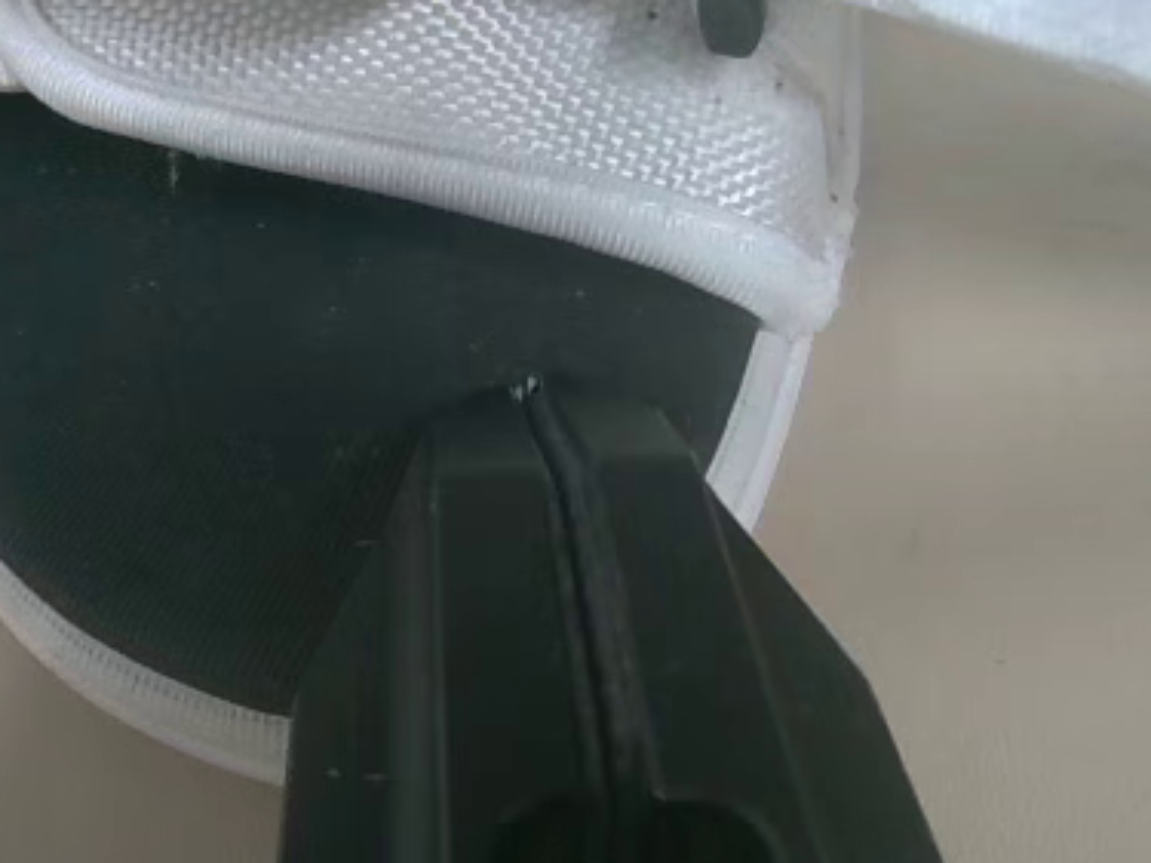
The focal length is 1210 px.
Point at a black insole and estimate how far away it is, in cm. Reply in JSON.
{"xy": [179, 363], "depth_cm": 9.7}
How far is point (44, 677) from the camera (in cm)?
10.9
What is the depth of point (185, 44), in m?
0.095
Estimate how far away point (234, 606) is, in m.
0.096
